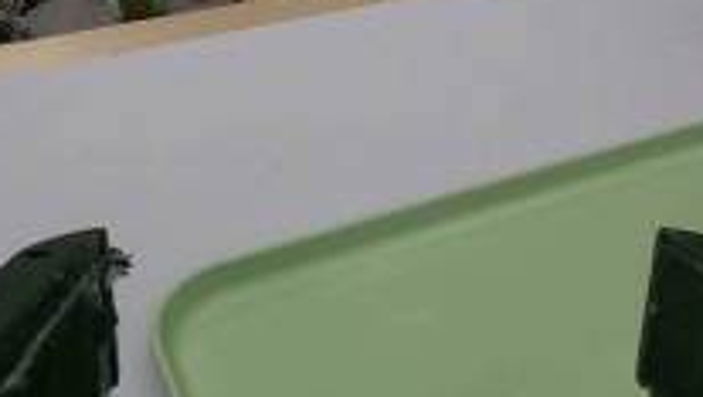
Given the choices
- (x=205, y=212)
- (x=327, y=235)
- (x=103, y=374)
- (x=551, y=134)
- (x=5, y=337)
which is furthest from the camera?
(x=551, y=134)

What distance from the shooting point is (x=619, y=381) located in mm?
249

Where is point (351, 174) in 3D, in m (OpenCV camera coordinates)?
(0.000, -0.011, 0.350)

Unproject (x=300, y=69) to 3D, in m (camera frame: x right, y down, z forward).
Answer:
(-0.030, -0.076, 0.436)

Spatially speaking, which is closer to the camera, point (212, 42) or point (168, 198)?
point (168, 198)

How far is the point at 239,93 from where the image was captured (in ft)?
1.348

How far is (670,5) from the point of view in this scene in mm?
533

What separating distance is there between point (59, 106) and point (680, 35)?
388 mm

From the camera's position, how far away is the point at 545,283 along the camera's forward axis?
11.33 inches

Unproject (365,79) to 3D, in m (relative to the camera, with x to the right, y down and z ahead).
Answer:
(0.007, -0.068, 0.427)

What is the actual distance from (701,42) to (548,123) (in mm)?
162

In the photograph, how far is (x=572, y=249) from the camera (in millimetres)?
304

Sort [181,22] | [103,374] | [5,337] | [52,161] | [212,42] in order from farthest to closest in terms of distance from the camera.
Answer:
[181,22]
[212,42]
[52,161]
[103,374]
[5,337]

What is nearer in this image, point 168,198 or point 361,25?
point 168,198

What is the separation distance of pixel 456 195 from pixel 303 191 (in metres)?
0.070

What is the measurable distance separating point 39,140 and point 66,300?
0.313 meters

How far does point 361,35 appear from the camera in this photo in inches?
18.86

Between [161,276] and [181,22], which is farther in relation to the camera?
[181,22]

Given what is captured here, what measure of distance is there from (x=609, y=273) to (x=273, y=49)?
0.833 ft

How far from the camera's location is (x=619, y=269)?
29.5cm

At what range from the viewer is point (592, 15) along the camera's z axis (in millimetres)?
514

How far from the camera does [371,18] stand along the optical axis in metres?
0.500

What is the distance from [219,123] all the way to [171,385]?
0.185 meters
